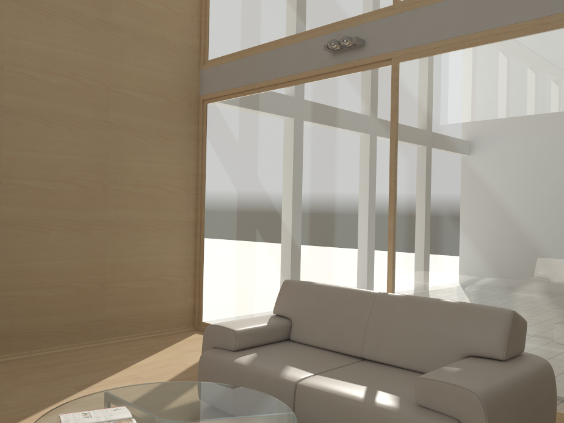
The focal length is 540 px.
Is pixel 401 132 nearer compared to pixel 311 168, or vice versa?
pixel 401 132

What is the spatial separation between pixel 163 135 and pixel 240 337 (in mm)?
3079

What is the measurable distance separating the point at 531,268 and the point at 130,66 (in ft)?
14.1

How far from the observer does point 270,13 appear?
552 cm

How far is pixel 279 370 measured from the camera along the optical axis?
3189mm

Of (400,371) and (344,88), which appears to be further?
(344,88)

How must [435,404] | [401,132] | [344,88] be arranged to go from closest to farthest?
1. [435,404]
2. [401,132]
3. [344,88]

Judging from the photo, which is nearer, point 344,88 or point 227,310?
point 344,88

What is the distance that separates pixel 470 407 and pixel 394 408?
360 millimetres

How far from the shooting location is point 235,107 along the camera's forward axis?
5880mm

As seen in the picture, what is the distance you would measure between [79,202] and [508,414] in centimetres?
424

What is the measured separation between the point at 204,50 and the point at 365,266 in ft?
10.8

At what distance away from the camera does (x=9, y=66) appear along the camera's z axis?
4837 mm

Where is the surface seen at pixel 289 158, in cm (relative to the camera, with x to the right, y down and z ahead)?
(7, -52, 528)

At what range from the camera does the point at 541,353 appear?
3.56m

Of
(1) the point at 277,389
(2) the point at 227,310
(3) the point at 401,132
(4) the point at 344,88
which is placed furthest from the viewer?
(2) the point at 227,310

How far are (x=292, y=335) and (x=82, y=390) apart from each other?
1.63m

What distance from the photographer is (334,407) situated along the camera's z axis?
9.11ft

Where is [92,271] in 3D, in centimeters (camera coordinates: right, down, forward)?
(-188, 60, 540)

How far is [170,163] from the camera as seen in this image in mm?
6028

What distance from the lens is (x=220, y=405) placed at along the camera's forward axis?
8.93 ft

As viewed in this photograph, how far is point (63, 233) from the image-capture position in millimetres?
5188

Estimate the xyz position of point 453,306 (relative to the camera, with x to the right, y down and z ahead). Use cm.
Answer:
(100, 55, 316)
